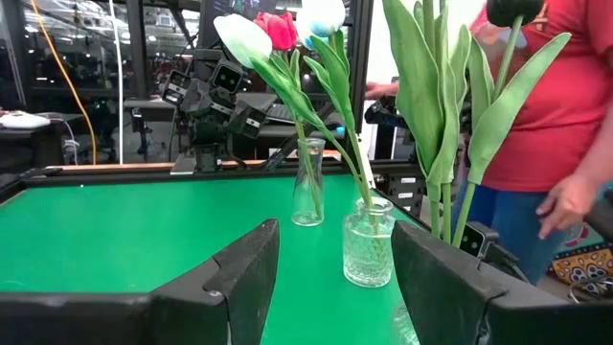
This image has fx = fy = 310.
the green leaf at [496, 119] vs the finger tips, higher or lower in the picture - Higher
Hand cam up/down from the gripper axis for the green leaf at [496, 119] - Up
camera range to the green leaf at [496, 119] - 18.6 cm
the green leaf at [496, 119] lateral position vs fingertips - Right by 10.3 cm
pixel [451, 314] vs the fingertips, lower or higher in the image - Lower
